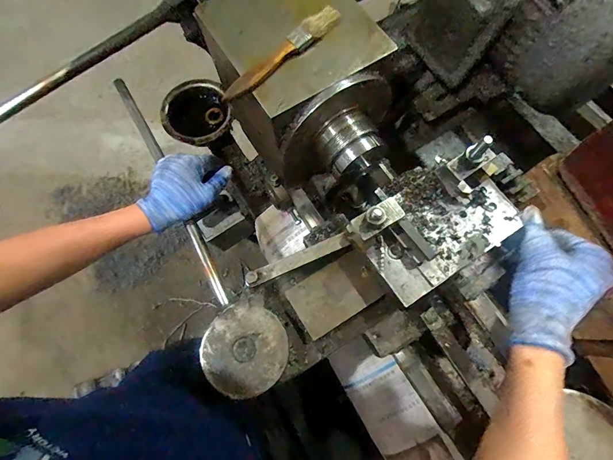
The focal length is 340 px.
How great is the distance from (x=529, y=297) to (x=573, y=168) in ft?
0.711

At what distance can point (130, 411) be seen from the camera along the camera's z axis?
0.447 metres

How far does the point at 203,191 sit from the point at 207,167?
32 mm

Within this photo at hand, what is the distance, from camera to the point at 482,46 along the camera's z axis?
0.461 meters

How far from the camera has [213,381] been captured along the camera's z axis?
38.3cm

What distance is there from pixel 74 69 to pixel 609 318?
2.710ft

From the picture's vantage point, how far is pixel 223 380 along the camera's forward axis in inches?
15.00

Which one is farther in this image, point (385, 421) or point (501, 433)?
point (385, 421)

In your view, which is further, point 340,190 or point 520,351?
point 340,190

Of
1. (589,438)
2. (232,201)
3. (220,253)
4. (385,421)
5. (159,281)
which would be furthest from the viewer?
(159,281)

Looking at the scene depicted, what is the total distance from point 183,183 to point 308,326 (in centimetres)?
23.7

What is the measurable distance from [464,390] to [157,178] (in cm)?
47.4

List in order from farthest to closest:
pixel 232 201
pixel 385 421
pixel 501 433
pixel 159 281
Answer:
pixel 159 281 > pixel 232 201 > pixel 385 421 > pixel 501 433

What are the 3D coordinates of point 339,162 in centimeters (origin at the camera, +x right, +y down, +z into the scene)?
(3.7, -7.5, 37.9)

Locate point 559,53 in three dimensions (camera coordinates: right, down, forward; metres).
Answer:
(0.323, -0.226, 0.434)

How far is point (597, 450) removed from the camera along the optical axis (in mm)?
372

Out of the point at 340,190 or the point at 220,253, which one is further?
the point at 220,253

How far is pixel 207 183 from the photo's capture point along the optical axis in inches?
17.62

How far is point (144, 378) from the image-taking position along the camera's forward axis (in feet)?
1.588

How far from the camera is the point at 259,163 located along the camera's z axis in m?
0.644

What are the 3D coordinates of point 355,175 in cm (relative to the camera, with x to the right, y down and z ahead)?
(7.5, -8.4, 52.3)

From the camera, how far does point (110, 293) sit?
1.339 meters

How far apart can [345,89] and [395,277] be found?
209 mm
